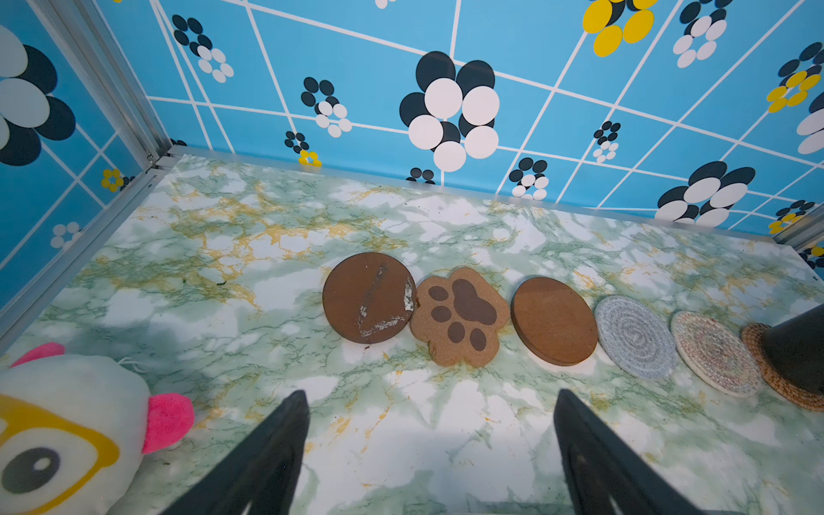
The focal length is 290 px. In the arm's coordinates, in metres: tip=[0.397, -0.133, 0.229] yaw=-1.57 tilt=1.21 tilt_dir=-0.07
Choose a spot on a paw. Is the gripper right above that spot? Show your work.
Paw: at (461, 313)
Where the gripper would land: (380, 476)
Gap right in the picture ≈ 0.085 m
Gap up in the picture ≈ 0.152 m
Picture right, in the arm's axes = (cos(yaw), sin(yaw)) = (cos(-1.57), sin(-1.57)) = (0.001, -1.000)
Picture up, in the arm's axes = (-sin(yaw), cos(yaw)) = (1.000, 0.001)
Move = gap right * picture right + gap up * picture up = 0.085 * (0.001, -1.000) + 0.152 * (1.000, 0.001) = (0.152, -0.085) m
Goal = tip + move = (0.397, -0.133) + (0.152, -0.085) = (0.549, -0.218) m
Length of the move = sqrt(0.152^2 + (-0.085)^2) = 0.174 m
Lined up (within 0.02 m)? 0.174 >= 0.02, so no
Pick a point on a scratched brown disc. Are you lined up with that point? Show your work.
Scratched brown disc: at (370, 285)
Where the gripper would land: (380, 476)
Gap right in the picture ≈ -0.031 m
Gap up in the picture ≈ 0.177 m
Picture right, in the arm's axes = (cos(yaw), sin(yaw)) = (cos(-1.57), sin(-1.57)) = (0.001, -1.000)
Picture up, in the arm's axes = (-sin(yaw), cos(yaw)) = (1.000, 0.001)
Move = gap right * picture right + gap up * picture up = -0.031 * (0.001, -1.000) + 0.177 * (1.000, 0.001) = (0.177, 0.031) m
Goal = tip + move = (0.397, -0.133) + (0.177, 0.031) = (0.574, -0.102) m
Length of the move = sqrt(0.177^2 + 0.031^2) = 0.180 m
Lined up (within 0.02 m)? 0.180 >= 0.02, so no
